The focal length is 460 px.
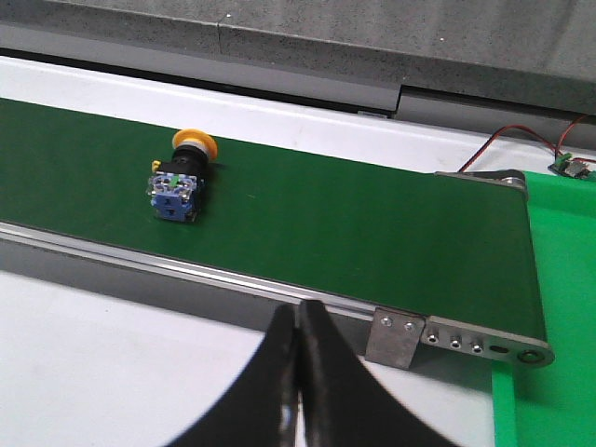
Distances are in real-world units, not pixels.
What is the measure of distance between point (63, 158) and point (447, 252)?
1.083 ft

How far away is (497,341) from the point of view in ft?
0.970

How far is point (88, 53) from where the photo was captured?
1.995ft

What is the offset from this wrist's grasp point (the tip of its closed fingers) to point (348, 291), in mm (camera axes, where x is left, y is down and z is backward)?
(-34, 23, -200)

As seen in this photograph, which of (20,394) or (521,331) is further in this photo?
(20,394)

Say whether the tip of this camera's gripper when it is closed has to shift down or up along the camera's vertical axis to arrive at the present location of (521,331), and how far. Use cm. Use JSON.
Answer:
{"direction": "down", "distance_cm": 4.4}

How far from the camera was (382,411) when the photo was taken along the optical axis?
6.8cm

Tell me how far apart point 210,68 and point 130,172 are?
257 mm

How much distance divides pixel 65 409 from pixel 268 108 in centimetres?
40.5

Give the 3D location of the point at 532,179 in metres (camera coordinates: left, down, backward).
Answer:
(-0.239, -0.034, -0.466)

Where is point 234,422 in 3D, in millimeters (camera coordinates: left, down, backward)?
(9, 30, -66)

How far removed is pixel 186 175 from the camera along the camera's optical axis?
34.9cm

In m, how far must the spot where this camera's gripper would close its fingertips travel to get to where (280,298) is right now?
0.212

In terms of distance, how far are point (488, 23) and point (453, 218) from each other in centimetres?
33.7

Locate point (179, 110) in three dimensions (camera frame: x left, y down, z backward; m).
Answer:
(0.148, -0.130, -0.586)

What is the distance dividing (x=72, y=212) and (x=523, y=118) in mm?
496

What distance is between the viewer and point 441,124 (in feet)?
1.904

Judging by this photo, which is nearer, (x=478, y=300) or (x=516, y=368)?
(x=478, y=300)

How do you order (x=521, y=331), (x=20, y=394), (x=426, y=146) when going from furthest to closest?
(x=426, y=146) → (x=20, y=394) → (x=521, y=331)

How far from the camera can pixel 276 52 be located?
1.796 feet

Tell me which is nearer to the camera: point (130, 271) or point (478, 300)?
point (478, 300)

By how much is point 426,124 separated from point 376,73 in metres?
0.100

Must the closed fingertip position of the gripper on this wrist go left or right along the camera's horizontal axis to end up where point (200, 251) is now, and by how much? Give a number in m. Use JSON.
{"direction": "left", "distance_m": 0.072}

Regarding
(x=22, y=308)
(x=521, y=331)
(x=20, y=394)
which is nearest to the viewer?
(x=521, y=331)

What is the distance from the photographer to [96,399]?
32.8 centimetres

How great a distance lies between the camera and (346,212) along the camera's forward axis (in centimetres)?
37.0

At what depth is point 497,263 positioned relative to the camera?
33.8 centimetres
